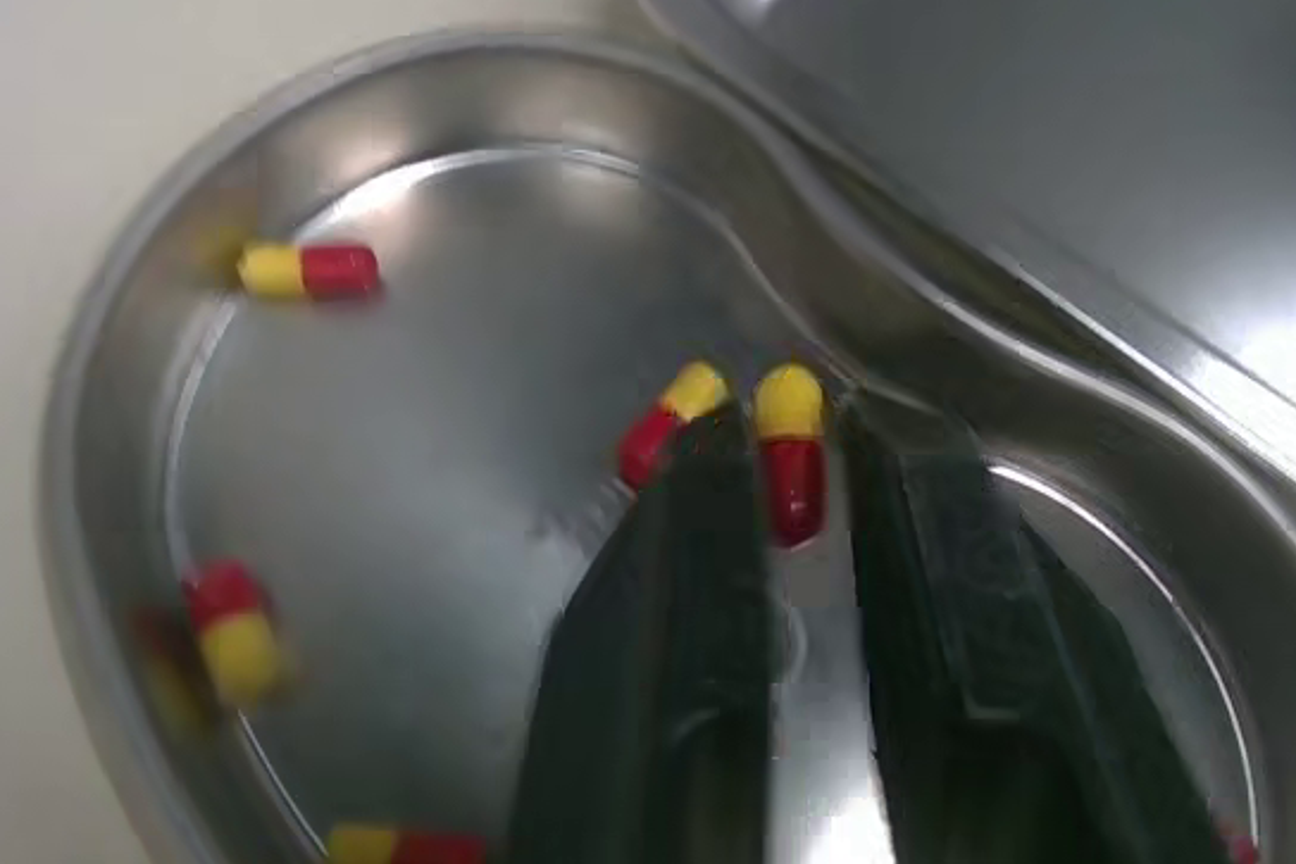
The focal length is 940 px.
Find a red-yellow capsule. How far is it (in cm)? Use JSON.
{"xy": [792, 401], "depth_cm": 11.1}
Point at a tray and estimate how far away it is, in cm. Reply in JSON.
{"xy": [584, 220], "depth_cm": 15.8}
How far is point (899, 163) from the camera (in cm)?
14.4
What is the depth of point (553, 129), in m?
0.160
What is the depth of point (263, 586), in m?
0.122
